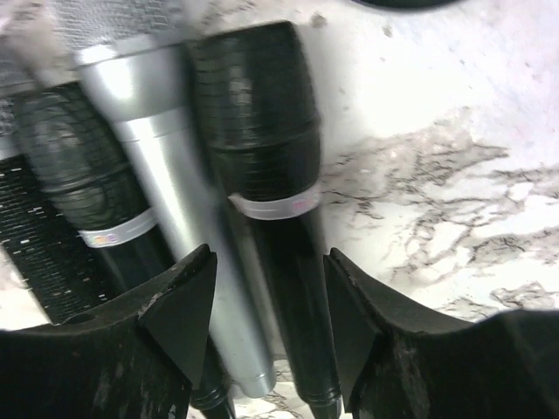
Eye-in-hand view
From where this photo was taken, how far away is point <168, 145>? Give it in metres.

0.136 m

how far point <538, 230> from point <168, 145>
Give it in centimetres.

17.9 cm

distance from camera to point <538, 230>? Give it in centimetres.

16.7 cm

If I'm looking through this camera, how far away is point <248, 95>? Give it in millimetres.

118 mm

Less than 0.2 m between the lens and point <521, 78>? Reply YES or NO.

YES

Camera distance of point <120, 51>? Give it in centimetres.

11.3 cm

